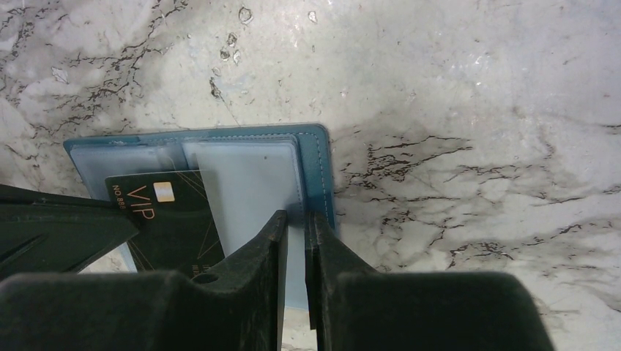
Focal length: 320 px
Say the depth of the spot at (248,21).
126 millimeters
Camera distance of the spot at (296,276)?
172 millimeters
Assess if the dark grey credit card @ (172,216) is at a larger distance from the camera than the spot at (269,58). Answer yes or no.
yes
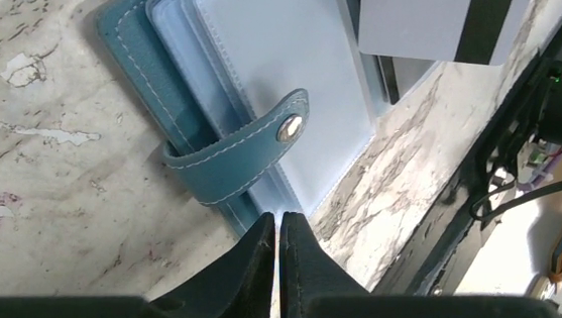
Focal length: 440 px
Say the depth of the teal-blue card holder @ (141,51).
112 millimeters
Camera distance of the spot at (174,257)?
151 millimeters
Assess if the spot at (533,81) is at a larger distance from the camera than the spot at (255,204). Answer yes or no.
yes
